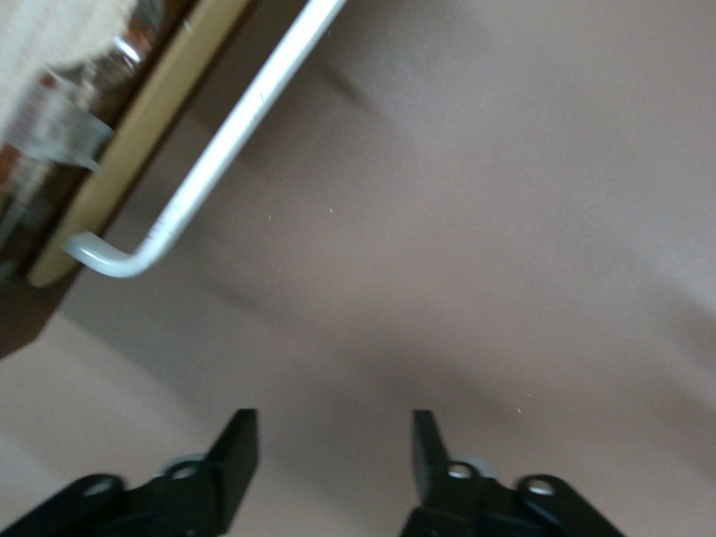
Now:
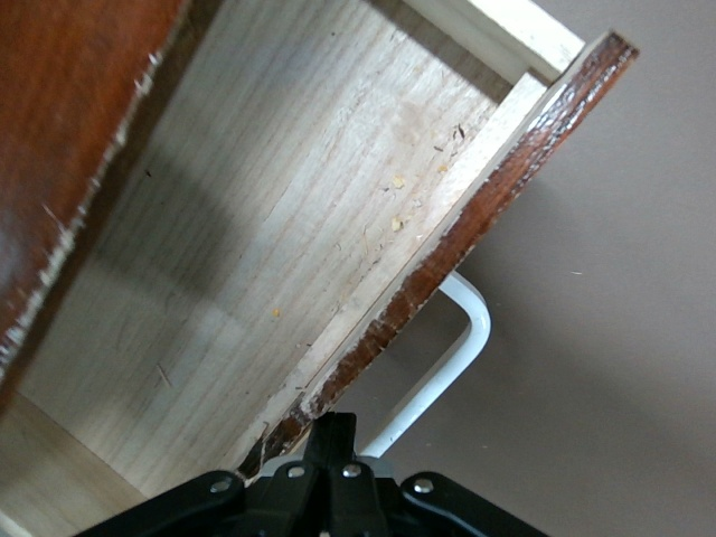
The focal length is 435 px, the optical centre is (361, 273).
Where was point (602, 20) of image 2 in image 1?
out of view
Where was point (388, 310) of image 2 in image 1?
moved
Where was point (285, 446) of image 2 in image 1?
moved
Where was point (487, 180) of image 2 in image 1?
out of view
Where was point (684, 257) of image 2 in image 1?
out of view
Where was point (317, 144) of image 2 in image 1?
out of view
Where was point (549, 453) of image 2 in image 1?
[397, 207]
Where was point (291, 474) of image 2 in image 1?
on the gripper
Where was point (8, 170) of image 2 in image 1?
out of view
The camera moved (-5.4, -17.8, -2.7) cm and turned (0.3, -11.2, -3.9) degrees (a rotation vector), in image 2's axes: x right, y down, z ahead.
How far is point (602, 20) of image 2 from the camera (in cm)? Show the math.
In image 1: out of view, so can't triangulate
Depth by eye ≈ 26.2 cm
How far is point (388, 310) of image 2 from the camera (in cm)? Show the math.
In image 1: it moved, so can't triangulate
Depth by eye ≈ 13.2 cm
